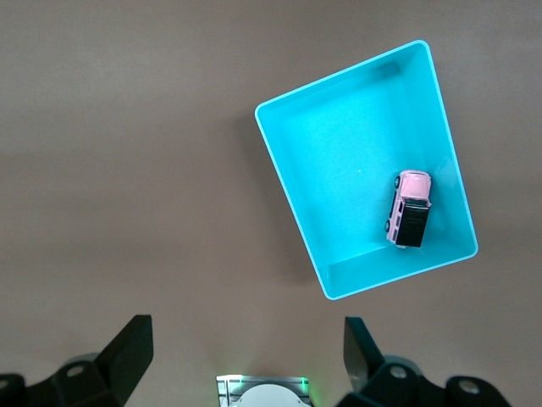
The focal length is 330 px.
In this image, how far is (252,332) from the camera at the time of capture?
665 millimetres

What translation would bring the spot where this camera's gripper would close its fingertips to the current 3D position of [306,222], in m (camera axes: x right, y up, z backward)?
(0.071, 0.028, -0.422)

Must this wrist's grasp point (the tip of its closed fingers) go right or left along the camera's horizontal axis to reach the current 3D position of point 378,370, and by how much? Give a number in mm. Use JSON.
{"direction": "right", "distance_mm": 46}

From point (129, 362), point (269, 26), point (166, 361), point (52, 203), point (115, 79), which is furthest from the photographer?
point (166, 361)

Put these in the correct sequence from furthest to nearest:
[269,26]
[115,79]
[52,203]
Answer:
[52,203] > [115,79] > [269,26]

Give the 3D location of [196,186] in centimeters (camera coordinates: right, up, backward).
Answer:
(-13.8, 3.2, -59.0)

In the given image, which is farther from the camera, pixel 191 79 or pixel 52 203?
pixel 52 203

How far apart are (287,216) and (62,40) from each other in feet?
1.571

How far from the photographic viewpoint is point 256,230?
0.605 m

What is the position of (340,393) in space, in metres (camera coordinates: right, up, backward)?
(0.143, -0.403, -0.694)

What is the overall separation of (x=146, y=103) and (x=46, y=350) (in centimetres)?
58.1

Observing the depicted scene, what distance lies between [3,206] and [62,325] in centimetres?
26.8

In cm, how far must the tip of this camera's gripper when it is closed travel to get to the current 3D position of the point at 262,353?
57.0

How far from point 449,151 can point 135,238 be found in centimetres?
55.4

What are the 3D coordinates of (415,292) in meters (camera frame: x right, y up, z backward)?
(0.271, -0.168, -0.622)

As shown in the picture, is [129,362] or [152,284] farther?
[152,284]

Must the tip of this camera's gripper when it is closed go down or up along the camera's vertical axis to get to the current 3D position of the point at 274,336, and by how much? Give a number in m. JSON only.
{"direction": "down", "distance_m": 0.207}

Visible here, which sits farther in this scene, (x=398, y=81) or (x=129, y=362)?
(x=398, y=81)

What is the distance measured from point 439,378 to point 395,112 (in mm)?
546

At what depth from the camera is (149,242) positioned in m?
0.624

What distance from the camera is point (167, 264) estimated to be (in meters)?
0.634

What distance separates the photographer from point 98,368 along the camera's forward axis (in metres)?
0.112

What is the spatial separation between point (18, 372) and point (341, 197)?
0.800 m

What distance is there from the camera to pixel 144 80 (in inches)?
21.48

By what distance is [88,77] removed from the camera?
549 mm

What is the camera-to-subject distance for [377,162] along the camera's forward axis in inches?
21.98

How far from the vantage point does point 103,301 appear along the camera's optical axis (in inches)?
26.13
